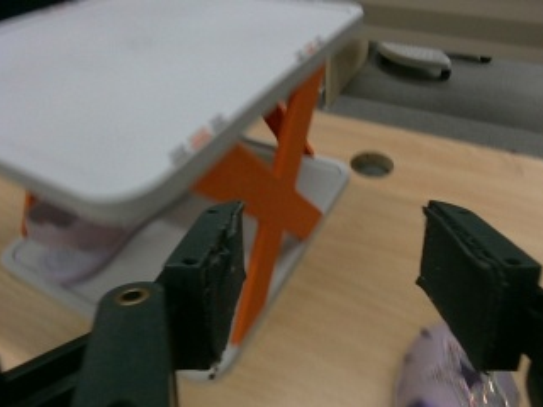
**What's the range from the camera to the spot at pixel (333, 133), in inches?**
18 in

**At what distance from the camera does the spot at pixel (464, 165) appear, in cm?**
40 cm

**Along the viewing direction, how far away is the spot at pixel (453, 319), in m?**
0.08 m

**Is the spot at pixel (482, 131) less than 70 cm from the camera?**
no

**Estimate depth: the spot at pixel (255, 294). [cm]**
26 cm

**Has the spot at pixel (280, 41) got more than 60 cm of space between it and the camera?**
no

